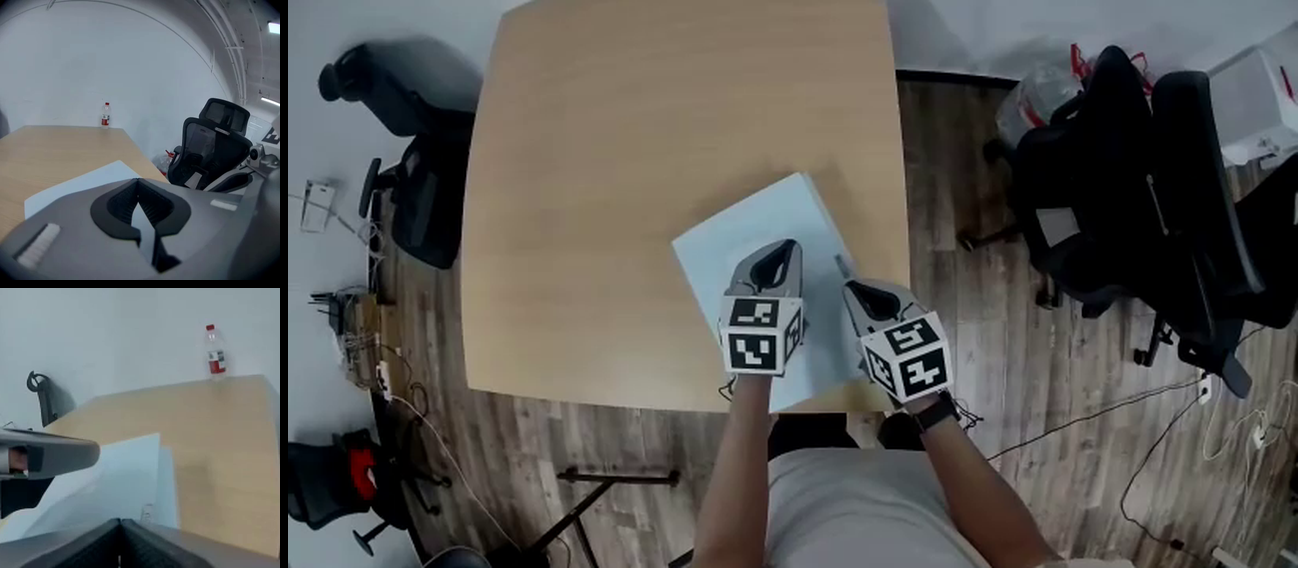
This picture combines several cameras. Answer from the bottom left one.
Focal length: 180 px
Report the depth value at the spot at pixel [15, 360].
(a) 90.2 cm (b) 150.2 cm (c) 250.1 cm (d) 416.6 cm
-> (b) 150.2 cm
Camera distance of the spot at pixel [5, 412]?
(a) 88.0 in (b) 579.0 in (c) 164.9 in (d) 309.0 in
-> (a) 88.0 in
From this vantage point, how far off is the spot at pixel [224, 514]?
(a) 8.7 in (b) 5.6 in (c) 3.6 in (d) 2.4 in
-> (a) 8.7 in
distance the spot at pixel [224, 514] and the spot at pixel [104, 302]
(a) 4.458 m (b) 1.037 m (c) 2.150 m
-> (b) 1.037 m
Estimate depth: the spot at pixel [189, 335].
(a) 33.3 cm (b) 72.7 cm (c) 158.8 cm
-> (b) 72.7 cm
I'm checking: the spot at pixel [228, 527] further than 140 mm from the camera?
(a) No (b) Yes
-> (b) Yes
